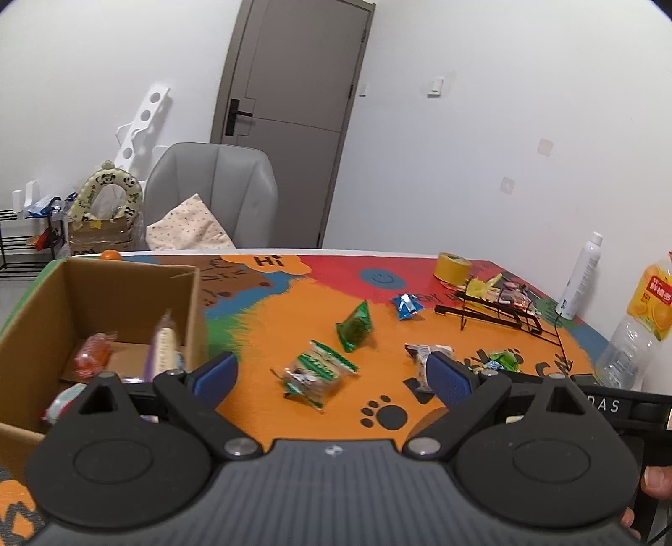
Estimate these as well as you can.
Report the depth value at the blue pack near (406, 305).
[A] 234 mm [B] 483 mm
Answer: B
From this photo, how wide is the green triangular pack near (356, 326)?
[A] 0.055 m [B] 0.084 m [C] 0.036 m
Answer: C
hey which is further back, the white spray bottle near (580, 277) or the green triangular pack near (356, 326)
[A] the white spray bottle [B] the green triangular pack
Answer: A
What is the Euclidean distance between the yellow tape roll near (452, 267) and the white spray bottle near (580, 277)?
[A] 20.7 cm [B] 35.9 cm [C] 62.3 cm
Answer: B
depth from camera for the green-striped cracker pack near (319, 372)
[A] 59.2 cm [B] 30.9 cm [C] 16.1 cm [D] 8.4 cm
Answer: B
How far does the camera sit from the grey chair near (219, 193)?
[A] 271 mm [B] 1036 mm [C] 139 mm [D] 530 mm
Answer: B
